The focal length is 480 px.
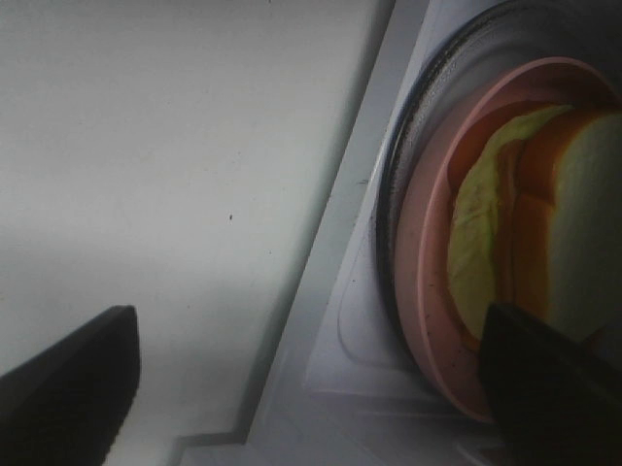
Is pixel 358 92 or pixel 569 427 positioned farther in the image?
pixel 358 92

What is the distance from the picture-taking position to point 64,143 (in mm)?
213

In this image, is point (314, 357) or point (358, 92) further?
point (358, 92)

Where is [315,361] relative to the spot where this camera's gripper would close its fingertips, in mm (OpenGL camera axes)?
(2, -44, -127)

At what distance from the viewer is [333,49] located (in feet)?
0.932

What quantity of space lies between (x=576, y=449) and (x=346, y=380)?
187mm

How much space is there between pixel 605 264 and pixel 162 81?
0.267m

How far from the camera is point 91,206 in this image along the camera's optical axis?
22.4 cm

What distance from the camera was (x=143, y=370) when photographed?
0.249 meters

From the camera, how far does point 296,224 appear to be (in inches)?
11.35

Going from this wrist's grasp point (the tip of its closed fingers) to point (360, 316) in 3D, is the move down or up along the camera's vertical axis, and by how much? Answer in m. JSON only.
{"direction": "down", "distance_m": 0.024}

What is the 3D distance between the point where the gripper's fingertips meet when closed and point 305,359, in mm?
134

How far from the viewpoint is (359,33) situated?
11.50 inches

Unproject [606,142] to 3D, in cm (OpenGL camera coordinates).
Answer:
(16.1, 4.0, -26.7)

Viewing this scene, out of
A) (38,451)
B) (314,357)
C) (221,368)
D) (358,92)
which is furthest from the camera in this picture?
(358,92)

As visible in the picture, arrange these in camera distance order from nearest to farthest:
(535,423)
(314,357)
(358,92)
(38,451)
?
(38,451) < (535,423) < (314,357) < (358,92)

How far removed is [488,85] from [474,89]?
0.044 ft

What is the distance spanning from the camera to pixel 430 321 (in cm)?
26.8

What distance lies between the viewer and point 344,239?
0.253m

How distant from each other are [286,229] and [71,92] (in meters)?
0.131

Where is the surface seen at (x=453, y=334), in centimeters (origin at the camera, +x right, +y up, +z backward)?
(8.2, -6.9, -28.2)

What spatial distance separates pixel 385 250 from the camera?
0.839 feet

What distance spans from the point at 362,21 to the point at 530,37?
10.4 cm

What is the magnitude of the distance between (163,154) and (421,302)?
0.144 m

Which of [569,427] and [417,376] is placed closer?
[569,427]

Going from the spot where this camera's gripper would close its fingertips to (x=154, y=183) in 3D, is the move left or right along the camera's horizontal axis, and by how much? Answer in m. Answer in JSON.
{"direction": "left", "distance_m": 0.077}

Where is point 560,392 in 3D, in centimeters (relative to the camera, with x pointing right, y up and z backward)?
(4.6, -3.3, -9.0)
